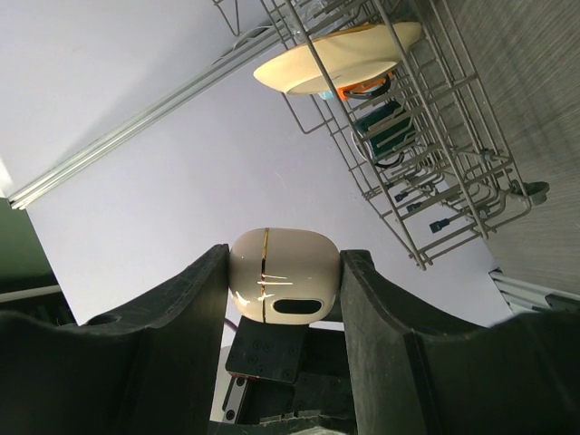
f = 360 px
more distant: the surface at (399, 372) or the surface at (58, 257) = surface at (58, 257)
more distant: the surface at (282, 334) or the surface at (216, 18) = surface at (216, 18)
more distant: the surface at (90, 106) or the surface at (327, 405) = surface at (90, 106)
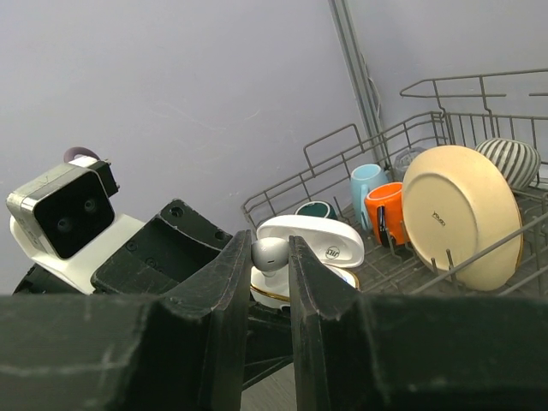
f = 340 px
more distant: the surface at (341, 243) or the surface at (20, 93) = surface at (20, 93)
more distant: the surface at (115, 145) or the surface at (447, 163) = surface at (115, 145)
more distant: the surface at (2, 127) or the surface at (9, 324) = surface at (2, 127)
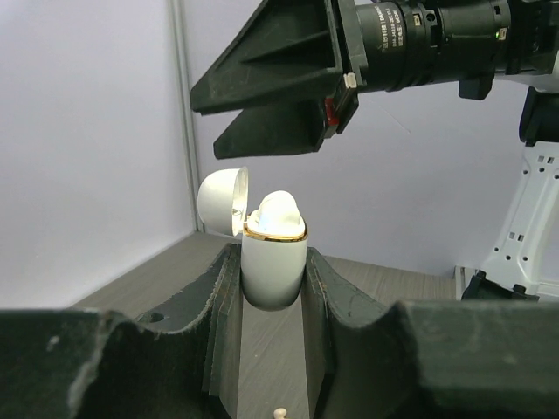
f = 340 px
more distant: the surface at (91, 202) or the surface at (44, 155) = surface at (91, 202)
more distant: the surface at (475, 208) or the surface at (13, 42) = surface at (475, 208)
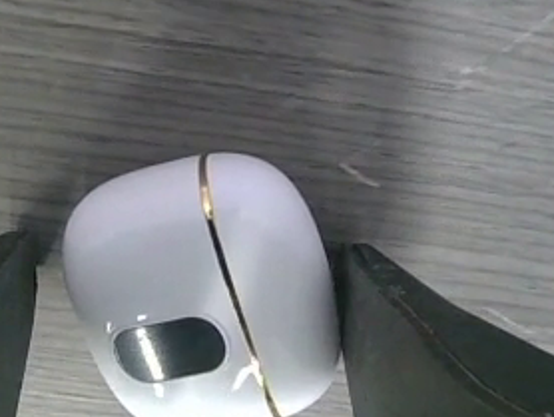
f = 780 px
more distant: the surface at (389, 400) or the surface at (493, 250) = surface at (493, 250)
